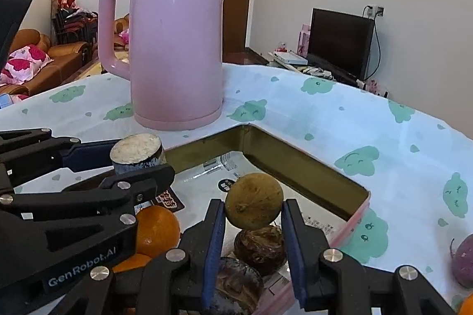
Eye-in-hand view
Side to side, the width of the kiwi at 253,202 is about 2.6 cm.
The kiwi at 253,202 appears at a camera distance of 11.0 cm.
